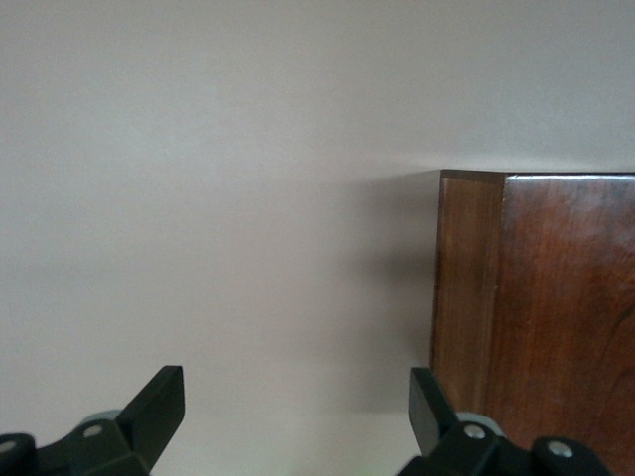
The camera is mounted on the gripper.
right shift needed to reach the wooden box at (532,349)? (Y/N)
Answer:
Y
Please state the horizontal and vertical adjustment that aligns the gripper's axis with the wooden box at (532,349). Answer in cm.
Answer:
The sideways and vertical offset from the gripper's axis to the wooden box at (532,349) is 23.0 cm right and 7.0 cm down.
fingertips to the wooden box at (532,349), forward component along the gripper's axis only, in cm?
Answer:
Along where the gripper points, the separation between its tips and the wooden box at (532,349) is 22.8 cm.
